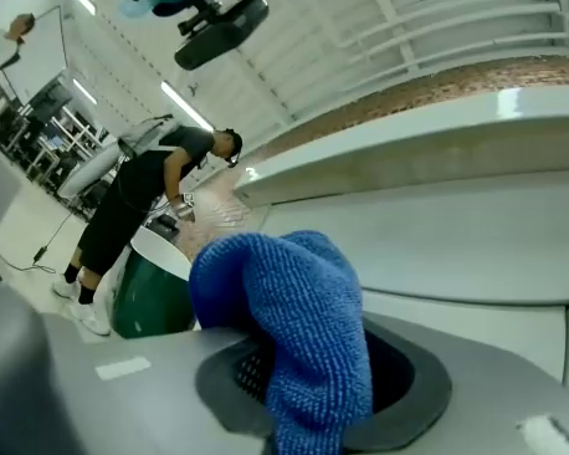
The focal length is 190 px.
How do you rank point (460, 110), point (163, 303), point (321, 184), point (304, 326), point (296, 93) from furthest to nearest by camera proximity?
point (296, 93) > point (163, 303) > point (321, 184) > point (460, 110) > point (304, 326)

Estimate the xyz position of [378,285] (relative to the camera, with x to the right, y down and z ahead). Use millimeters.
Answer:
(60, 39, 110)

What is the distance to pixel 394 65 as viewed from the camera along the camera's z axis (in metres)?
1.160

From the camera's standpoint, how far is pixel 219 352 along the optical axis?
0.060 meters

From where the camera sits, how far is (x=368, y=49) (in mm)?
1160

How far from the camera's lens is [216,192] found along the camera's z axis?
9.137 feet

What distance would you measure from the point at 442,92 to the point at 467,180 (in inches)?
51.69

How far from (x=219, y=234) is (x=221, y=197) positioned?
827 millimetres

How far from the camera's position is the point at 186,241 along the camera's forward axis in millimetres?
2439

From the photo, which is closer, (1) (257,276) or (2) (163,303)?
(1) (257,276)

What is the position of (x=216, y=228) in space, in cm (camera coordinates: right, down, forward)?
(-67.5, 0.9, 187.7)

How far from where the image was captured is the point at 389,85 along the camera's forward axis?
3.997 ft

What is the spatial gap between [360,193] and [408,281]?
0.096 meters

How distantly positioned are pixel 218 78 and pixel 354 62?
2021 mm

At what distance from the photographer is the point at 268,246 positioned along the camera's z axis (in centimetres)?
7.0

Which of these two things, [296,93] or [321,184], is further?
[296,93]

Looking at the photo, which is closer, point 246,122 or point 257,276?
point 257,276

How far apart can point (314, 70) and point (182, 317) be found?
2483mm

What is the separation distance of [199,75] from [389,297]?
358.5 cm

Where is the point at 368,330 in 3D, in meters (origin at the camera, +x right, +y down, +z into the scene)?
(0.034, 0.045, 0.069)

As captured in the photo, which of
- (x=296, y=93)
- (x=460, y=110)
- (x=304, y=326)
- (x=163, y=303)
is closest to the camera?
(x=304, y=326)

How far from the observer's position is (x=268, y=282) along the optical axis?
64 mm

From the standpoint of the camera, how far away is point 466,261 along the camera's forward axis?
0.247ft
